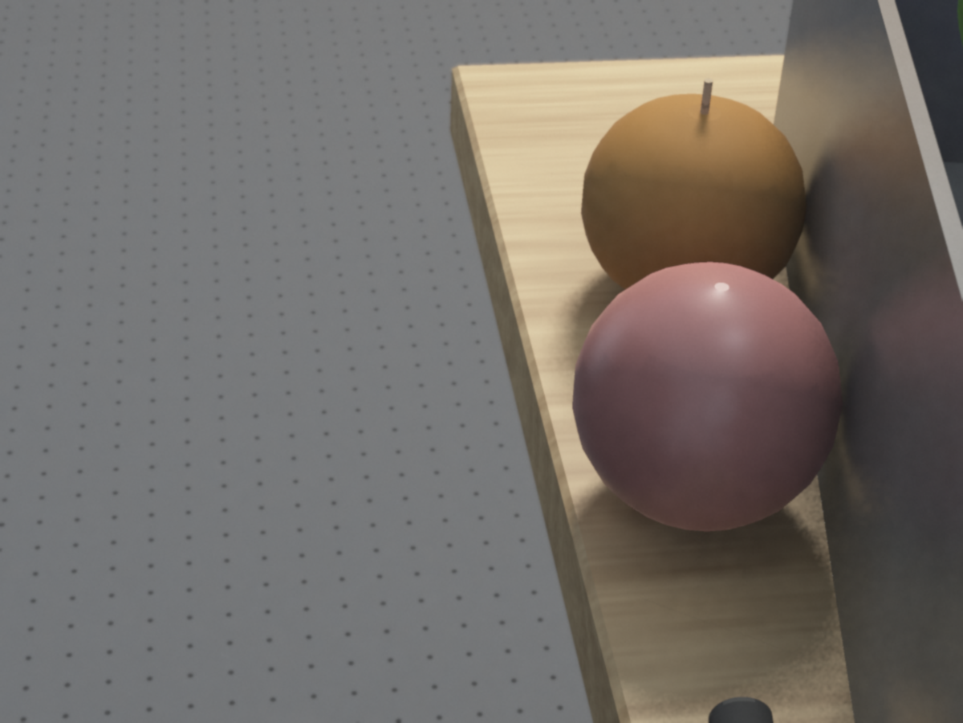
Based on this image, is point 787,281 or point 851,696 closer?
point 851,696

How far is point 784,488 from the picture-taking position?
0.42 meters

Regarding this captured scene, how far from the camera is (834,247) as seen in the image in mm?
469

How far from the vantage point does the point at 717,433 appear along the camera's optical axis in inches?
16.25

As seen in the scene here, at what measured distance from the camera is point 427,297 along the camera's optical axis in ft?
5.65

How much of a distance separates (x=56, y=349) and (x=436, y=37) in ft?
2.36

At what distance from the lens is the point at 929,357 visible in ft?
1.16

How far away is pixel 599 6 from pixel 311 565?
104.5cm

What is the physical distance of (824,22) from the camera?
0.51 metres

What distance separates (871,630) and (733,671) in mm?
38

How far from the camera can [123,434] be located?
1.54m

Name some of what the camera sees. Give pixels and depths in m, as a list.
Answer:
- ball [707,396]: 0.412 m

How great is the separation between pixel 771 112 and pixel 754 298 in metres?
0.22

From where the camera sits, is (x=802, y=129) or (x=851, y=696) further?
(x=802, y=129)

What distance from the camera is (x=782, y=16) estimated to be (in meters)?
2.22

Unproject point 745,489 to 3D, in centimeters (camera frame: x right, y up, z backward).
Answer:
(6.2, -3.0, -42.0)

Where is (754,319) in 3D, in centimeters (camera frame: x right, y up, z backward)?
(6.4, 1.0, -41.8)

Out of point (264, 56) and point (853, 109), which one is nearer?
point (853, 109)
